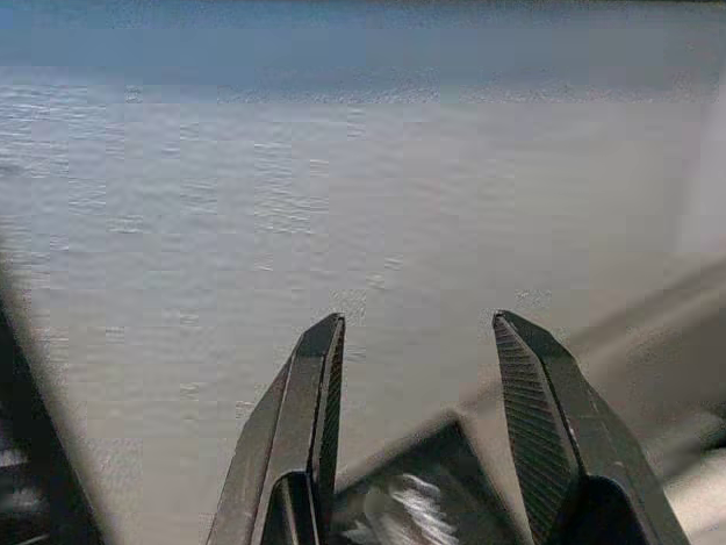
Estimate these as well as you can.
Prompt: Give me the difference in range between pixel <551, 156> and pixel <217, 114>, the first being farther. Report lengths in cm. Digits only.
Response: 12.8

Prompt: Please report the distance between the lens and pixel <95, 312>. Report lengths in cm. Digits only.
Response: 25.1

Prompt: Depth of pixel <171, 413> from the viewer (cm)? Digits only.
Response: 29.5

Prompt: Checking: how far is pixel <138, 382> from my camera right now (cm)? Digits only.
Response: 27.7

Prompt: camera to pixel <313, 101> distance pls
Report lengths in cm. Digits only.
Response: 26.4

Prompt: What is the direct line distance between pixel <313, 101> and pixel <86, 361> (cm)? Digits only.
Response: 19.1

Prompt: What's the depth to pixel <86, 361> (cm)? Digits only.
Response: 25.8

